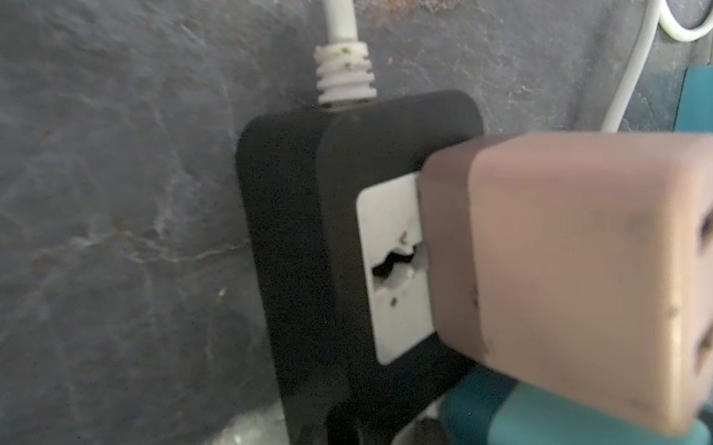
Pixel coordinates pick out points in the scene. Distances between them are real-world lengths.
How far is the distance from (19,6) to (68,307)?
0.158ft

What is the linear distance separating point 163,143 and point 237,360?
4.9 centimetres

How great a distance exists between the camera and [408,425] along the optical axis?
95mm

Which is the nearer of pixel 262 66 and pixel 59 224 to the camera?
pixel 59 224

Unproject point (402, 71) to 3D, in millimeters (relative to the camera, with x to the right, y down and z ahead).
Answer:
(13, -41, 125)

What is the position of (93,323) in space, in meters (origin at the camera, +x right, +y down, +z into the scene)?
(-0.049, 0.017, 0.083)

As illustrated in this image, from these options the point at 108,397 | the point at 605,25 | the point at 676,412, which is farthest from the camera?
the point at 605,25

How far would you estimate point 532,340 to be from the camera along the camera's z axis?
77mm

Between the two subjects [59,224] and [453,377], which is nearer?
[59,224]

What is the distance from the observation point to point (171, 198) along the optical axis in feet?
0.29

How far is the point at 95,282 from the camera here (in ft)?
0.27

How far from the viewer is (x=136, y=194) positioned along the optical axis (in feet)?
0.28

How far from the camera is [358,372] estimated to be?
0.09 m

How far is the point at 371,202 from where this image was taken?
0.08 m

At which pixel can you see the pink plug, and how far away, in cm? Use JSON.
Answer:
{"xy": [572, 275], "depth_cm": 6.8}

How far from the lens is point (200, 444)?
0.327 ft

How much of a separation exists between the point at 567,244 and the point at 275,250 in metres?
0.06

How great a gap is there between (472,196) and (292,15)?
5.9 cm

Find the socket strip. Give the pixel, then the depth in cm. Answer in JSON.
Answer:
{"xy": [302, 234], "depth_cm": 8.3}
